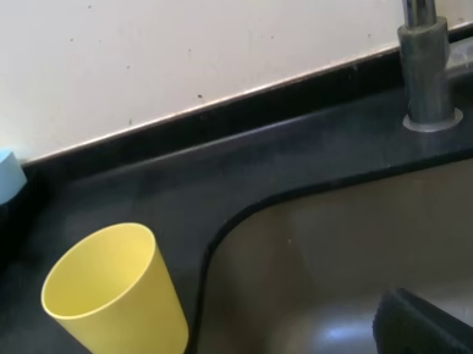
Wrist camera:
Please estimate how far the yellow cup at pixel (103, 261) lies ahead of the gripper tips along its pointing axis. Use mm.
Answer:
138
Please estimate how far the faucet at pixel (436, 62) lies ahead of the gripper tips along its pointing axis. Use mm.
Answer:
265
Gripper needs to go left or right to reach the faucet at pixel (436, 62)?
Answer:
right
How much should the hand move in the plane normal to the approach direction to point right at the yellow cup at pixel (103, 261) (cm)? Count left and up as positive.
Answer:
5.7, -11.5
